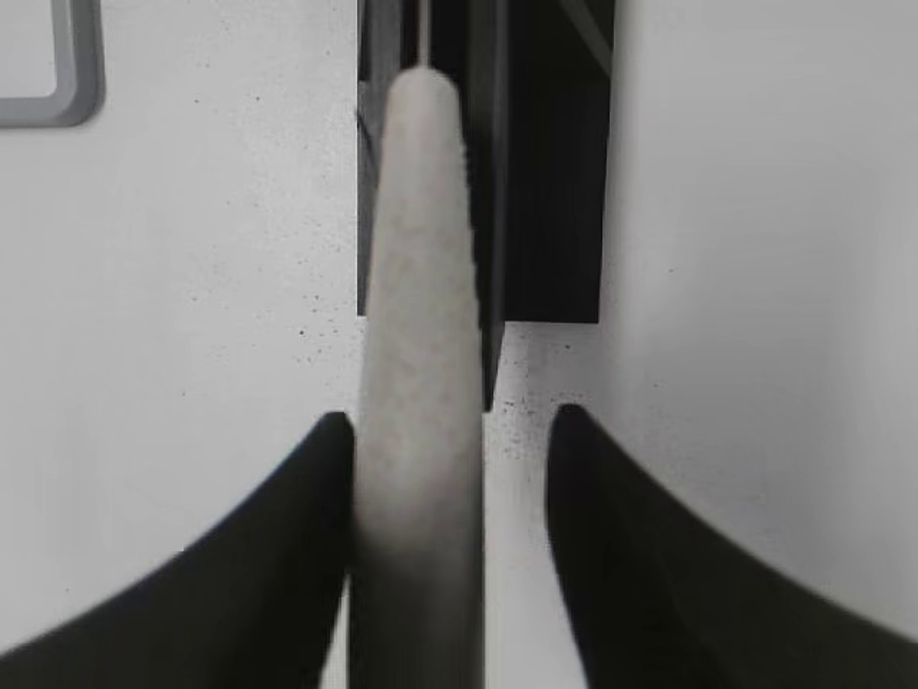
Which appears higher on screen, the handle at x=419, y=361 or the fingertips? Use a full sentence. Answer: In the picture, the handle at x=419, y=361 appears higher than the fingertips.
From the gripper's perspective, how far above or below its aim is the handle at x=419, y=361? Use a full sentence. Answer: According to the wrist camera, the handle at x=419, y=361 sits relative to the claw's center line at 3.2 centimeters up.
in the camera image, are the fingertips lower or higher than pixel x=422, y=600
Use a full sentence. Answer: In the camera image, the fingertips appear higher than pixel x=422, y=600.
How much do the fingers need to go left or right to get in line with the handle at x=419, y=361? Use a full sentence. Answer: With respect to the gripper tips, the lateral displacement of the handle at x=419, y=361 is 0.5 centimeters to the left.
